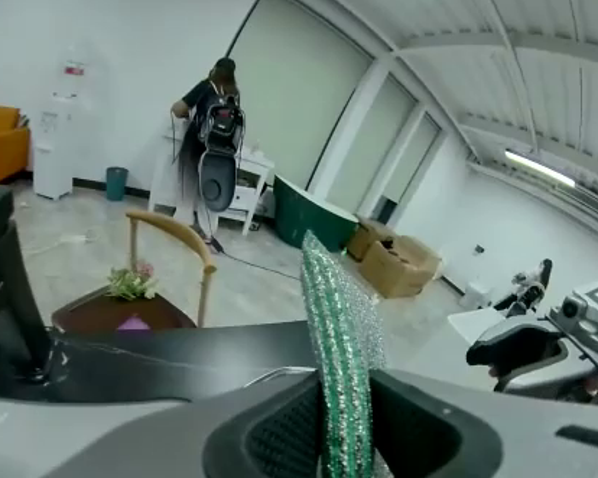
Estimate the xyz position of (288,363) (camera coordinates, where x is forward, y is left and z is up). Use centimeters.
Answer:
(28.7, 2.1, -17.7)

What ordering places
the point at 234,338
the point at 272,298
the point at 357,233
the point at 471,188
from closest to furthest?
1. the point at 234,338
2. the point at 272,298
3. the point at 357,233
4. the point at 471,188

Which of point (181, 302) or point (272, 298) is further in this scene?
point (272, 298)

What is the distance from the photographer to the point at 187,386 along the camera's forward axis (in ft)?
0.695

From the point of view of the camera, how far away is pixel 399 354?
4.768ft

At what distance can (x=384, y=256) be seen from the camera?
7.699ft

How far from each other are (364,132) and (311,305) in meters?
3.352

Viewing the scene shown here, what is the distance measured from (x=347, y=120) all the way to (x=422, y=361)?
2.825 metres

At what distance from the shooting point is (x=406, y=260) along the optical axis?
231.3 centimetres

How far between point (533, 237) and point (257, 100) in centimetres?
498.6

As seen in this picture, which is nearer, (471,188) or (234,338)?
(234,338)

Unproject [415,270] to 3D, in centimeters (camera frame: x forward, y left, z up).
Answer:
(221.0, -130.3, -34.4)

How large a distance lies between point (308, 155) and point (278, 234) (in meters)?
1.132

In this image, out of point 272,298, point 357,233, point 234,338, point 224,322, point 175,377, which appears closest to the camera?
point 175,377

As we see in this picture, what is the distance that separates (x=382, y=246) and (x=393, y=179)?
5.687ft

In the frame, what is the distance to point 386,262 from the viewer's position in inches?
91.06

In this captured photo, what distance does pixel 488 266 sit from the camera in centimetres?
328.8

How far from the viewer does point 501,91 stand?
68.33 inches

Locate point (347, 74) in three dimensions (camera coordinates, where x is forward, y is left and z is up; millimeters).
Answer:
(2446, -517, 2123)

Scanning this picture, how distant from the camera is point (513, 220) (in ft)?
9.947

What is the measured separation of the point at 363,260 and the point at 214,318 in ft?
6.701

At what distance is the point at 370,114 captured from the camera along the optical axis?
9.184ft
